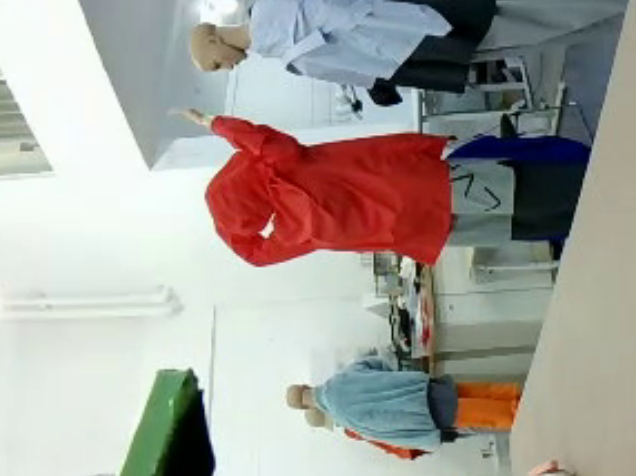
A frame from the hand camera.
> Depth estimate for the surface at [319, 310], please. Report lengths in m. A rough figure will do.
5.63 m
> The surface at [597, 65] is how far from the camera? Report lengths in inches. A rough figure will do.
139 in
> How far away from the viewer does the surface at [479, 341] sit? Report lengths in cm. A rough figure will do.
470 cm
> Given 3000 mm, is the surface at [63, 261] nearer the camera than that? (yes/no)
no
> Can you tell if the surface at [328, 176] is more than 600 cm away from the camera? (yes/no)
no
